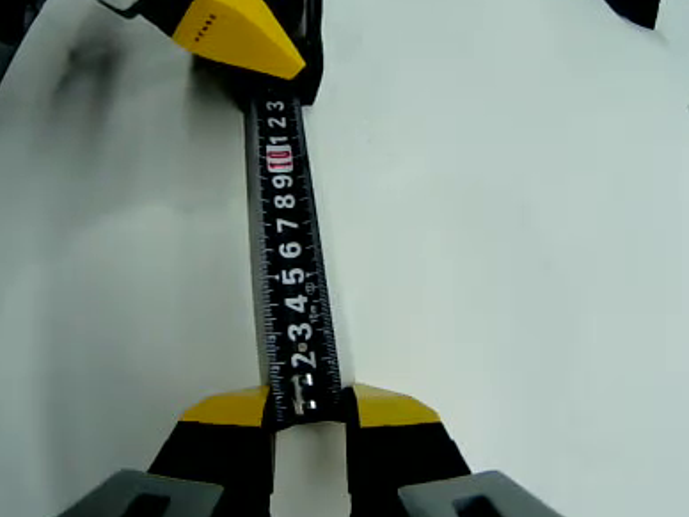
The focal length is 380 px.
Can you estimate how wide the tape measure located at [293, 306] actually is? Measure in millimetres. -> 24 mm
i need the depth for the tape measure located at [293, 306]
Measure in millimetres. -> 123 mm
